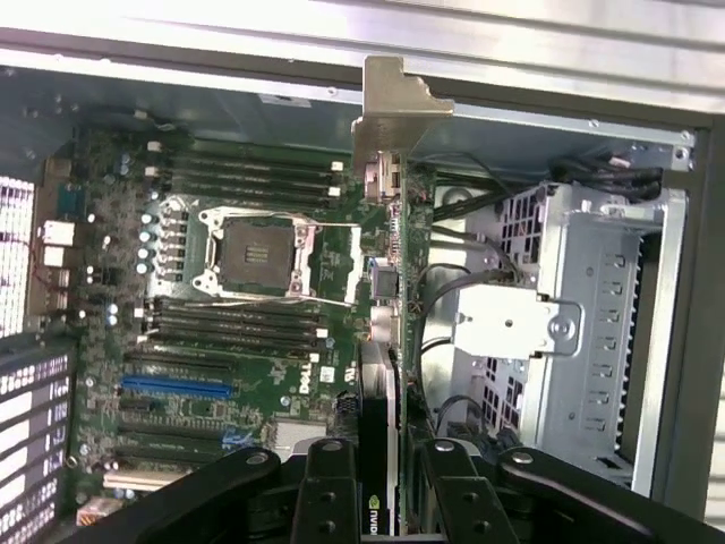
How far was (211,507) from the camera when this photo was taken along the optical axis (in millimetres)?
83

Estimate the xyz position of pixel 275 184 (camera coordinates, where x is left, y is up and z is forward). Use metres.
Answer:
(0.071, 0.077, 0.371)

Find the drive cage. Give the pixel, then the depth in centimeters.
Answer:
[589, 317], 30.2 centimeters

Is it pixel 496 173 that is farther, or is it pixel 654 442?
pixel 496 173

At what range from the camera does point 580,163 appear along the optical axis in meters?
0.299

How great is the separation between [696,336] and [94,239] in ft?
1.403

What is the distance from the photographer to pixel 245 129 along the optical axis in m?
0.334

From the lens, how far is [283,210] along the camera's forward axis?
0.372m

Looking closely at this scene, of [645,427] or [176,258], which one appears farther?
[176,258]

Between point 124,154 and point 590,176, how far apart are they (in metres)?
0.354

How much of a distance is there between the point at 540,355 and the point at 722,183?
14.2 centimetres

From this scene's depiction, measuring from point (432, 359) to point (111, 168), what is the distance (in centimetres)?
31.5

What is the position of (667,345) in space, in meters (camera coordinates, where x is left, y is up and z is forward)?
(-0.164, -0.036, 0.237)

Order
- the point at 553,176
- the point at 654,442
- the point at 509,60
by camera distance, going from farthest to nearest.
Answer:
the point at 509,60 → the point at 553,176 → the point at 654,442

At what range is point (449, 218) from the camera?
39.4 cm

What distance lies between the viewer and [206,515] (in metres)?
0.083

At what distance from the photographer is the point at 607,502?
0.082 metres

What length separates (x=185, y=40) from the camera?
0.385 meters
